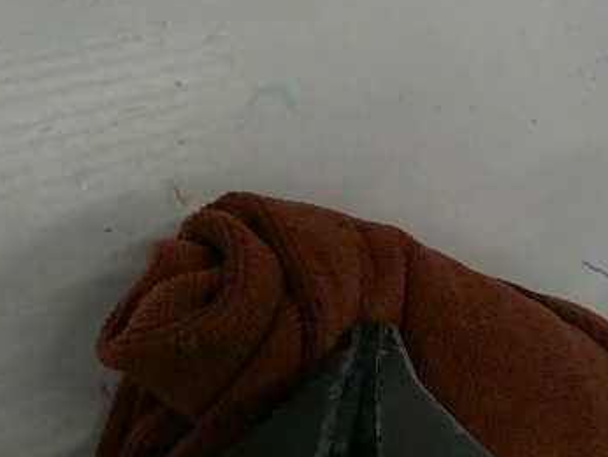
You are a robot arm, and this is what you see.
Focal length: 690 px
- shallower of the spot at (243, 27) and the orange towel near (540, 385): orange towel near (540, 385)
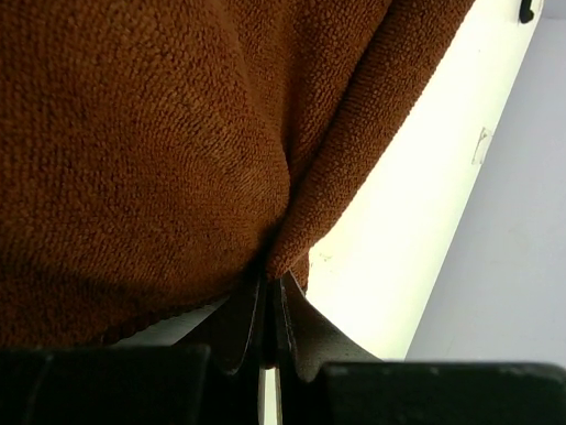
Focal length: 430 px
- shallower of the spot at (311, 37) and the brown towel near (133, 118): brown towel near (133, 118)
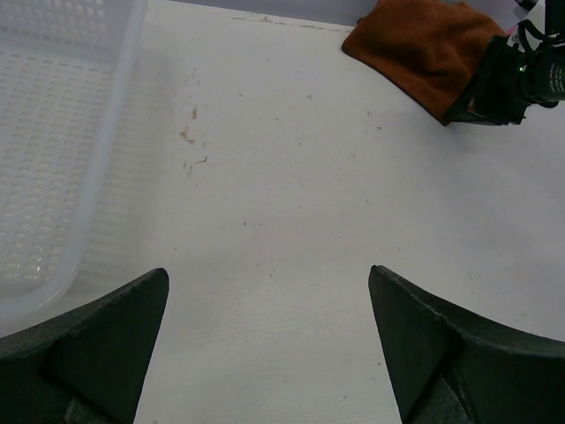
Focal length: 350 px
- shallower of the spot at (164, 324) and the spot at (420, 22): spot at (164, 324)
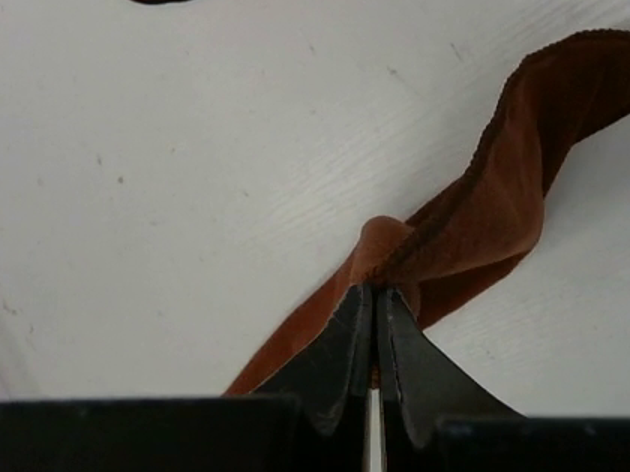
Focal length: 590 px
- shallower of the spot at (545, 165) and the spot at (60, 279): spot at (545, 165)
